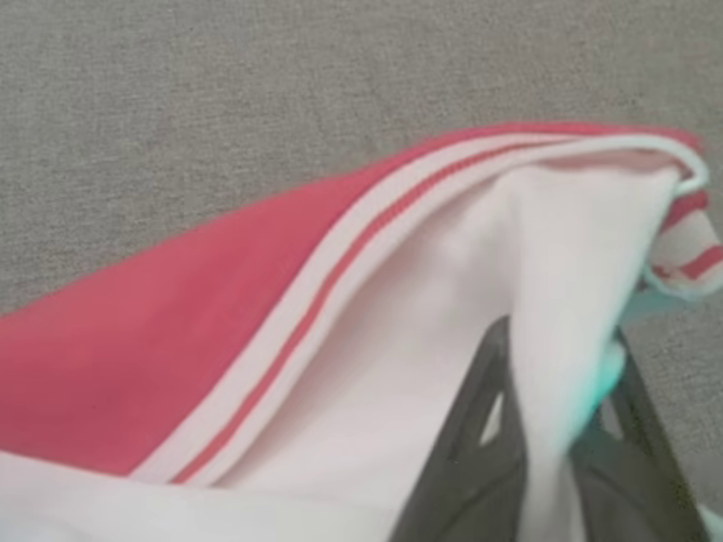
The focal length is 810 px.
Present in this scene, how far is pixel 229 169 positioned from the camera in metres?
0.26

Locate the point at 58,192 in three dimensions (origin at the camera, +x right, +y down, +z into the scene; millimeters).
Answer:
(-87, -23, 264)

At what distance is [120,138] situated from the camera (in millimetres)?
273

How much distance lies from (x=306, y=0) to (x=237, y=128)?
2.51 inches

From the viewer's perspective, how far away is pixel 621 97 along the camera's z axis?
266 millimetres

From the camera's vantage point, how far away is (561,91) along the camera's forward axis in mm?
269

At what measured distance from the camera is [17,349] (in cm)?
21.0

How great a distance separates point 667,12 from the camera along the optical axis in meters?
0.29

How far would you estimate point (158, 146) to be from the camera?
27.0 centimetres

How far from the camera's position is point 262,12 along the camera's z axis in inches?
11.85

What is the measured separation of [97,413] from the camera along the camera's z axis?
0.19m

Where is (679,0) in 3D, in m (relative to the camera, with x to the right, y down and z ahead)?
(0.120, -0.104, 0.292)

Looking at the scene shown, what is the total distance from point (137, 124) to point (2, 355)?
9.4cm

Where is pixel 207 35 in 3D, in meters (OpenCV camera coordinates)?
(-0.051, -0.081, 0.296)
